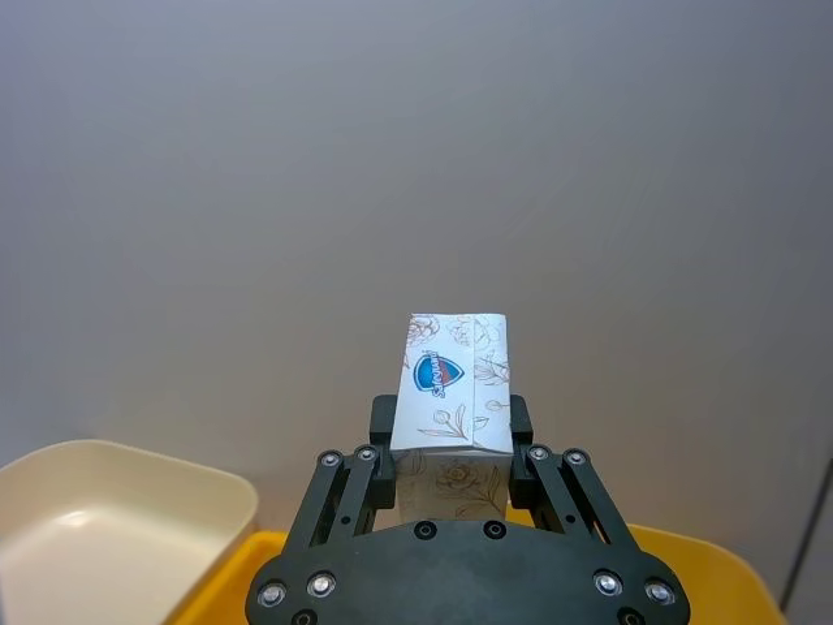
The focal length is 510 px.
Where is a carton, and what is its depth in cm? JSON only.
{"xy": [456, 371], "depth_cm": 16.3}
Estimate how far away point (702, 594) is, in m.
0.382
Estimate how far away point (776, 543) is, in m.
0.367
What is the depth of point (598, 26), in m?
0.305
